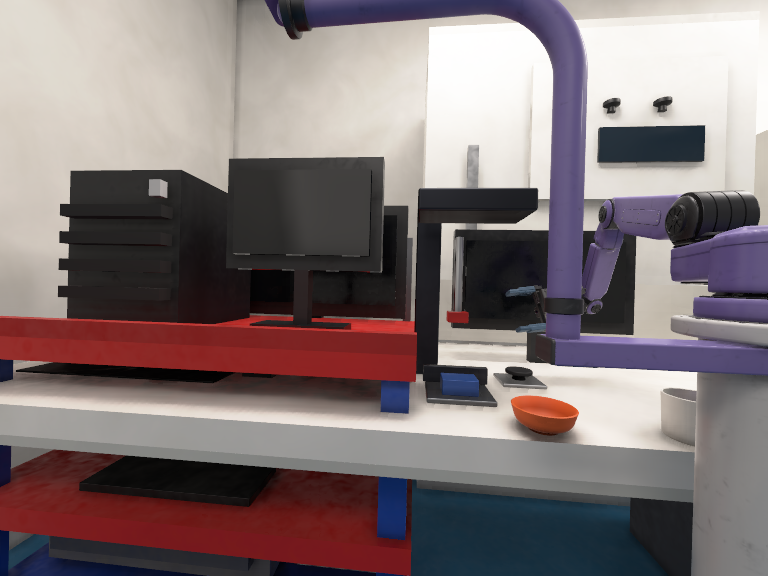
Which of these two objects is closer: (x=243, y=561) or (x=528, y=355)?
(x=243, y=561)

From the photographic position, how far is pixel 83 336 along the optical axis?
68.1 centimetres

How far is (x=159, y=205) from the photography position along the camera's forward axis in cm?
80.5

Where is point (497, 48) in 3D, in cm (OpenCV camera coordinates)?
(55.9, -117.9, 159.2)

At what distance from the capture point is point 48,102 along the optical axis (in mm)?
1280

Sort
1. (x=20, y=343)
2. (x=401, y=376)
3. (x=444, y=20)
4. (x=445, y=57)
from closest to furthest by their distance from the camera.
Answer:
1. (x=401, y=376)
2. (x=20, y=343)
3. (x=445, y=57)
4. (x=444, y=20)

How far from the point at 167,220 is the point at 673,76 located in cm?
215.7

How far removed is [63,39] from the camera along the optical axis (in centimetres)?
132.7

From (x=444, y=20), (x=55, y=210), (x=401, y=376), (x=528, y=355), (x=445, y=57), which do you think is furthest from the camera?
(x=444, y=20)

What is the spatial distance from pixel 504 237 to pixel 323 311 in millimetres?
720

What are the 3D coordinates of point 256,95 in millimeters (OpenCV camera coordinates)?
(-1004, -1516, 2545)

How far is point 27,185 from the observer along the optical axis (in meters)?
1.22

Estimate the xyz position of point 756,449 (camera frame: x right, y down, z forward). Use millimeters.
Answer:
(368, 160, 320)

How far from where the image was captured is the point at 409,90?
2431mm

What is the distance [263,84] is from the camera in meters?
2.54

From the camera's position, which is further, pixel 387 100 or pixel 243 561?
pixel 387 100

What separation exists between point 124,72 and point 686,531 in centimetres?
303.1

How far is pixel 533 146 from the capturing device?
154.7 centimetres

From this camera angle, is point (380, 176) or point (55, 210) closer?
point (380, 176)

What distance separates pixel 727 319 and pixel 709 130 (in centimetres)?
176.5

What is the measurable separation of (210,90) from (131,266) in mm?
2054

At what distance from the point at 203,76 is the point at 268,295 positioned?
6.216 feet

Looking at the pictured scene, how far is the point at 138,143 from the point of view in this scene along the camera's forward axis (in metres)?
1.70
